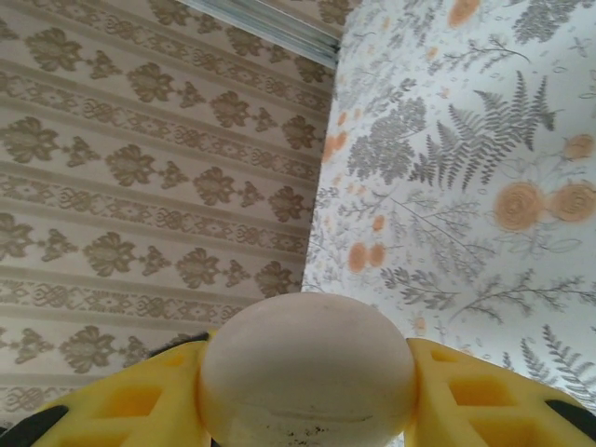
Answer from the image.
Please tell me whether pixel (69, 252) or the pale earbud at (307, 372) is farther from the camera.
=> Pixel (69, 252)
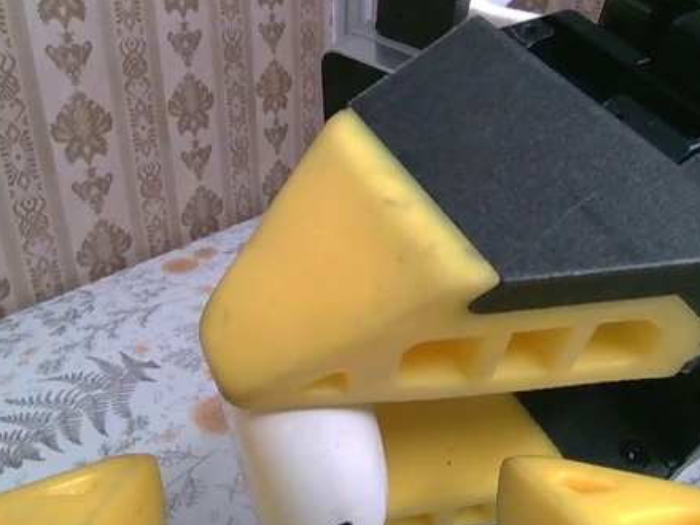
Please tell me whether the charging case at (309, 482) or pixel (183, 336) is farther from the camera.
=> Pixel (183, 336)
